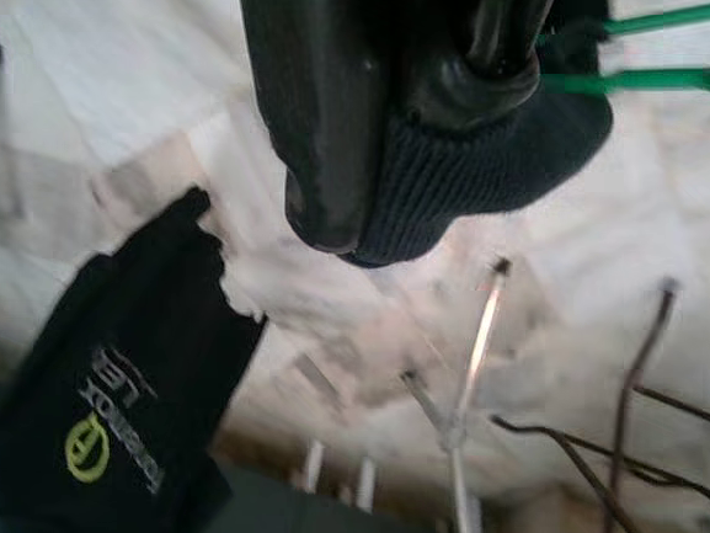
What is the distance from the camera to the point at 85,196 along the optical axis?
42.95 inches

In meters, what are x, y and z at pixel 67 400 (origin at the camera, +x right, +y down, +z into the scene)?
(-0.347, 0.162, 0.578)

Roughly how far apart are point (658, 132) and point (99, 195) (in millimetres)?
1111

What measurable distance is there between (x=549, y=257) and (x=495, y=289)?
128mm

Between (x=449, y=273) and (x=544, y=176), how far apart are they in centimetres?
99.4

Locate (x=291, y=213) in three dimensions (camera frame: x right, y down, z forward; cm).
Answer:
(-1.2, -1.0, 9.2)

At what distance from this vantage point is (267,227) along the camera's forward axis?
1062 millimetres

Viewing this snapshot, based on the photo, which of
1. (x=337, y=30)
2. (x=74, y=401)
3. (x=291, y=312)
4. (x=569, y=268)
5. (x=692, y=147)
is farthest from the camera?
(x=291, y=312)

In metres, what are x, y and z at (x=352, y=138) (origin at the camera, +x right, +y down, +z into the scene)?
(0.000, -0.019, 0.073)

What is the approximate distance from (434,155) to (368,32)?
0.063ft

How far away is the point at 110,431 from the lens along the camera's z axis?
62.7 cm

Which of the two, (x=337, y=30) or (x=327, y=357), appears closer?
(x=337, y=30)

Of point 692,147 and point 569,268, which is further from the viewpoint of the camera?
point 569,268

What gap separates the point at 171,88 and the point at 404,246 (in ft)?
3.077

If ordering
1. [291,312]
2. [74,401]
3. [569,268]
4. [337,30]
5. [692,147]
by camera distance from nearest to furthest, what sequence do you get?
[337,30] < [74,401] < [692,147] < [569,268] < [291,312]

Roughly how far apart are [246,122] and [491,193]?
0.906 meters

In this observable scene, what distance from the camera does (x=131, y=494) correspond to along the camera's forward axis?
2.121 feet

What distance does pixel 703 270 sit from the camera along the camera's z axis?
0.979 metres

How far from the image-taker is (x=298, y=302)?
1.198 m

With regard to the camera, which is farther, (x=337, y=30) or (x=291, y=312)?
(x=291, y=312)

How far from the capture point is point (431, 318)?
3.794 ft

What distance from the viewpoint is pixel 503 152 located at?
7.3 centimetres

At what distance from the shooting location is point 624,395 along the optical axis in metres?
1.010
